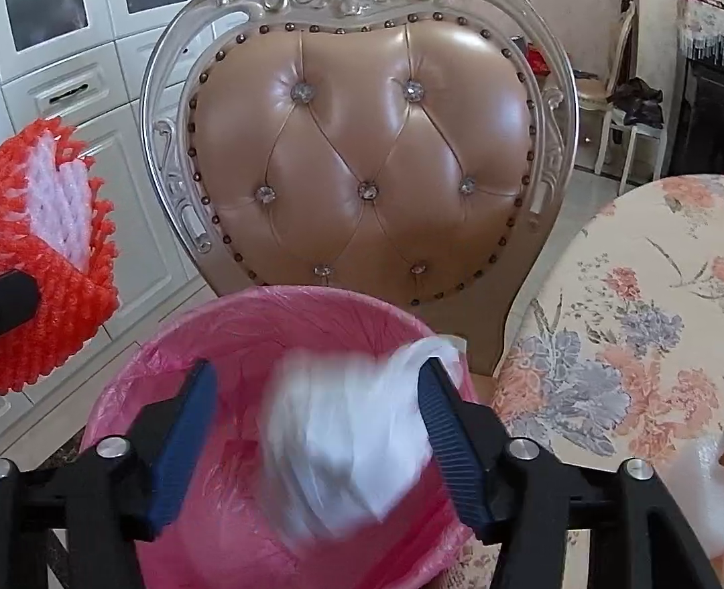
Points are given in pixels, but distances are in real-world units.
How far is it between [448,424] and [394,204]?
0.402 meters

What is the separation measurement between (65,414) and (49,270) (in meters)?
1.383

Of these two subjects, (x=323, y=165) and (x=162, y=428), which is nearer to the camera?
(x=162, y=428)

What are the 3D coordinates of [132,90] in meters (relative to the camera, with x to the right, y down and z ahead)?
(-0.691, -0.620, 1.009)

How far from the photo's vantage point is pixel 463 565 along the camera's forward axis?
185 millimetres

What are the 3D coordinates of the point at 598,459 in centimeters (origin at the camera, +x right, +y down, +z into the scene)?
(15.6, 10.8, 22.1)

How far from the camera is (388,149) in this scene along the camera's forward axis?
0.441 metres

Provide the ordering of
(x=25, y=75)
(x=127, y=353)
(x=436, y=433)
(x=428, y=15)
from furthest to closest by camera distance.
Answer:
1. (x=127, y=353)
2. (x=25, y=75)
3. (x=428, y=15)
4. (x=436, y=433)

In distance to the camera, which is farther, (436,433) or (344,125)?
(344,125)

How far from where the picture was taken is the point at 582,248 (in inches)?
15.26

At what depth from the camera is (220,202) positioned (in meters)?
0.486

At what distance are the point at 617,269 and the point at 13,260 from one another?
45.4 cm

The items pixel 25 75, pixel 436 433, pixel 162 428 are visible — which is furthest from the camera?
pixel 25 75

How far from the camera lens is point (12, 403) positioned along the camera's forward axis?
3.170 ft

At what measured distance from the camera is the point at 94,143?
967mm

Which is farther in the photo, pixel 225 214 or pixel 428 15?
pixel 225 214

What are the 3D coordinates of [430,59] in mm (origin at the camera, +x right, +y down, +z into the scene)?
(84, -261, 407)

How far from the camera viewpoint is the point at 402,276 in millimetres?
547

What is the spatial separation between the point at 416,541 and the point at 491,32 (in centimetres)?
50.2

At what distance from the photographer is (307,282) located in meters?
0.553

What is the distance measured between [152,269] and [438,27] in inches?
49.71

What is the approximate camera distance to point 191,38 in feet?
1.279

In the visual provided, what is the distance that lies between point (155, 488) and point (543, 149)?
0.516 metres
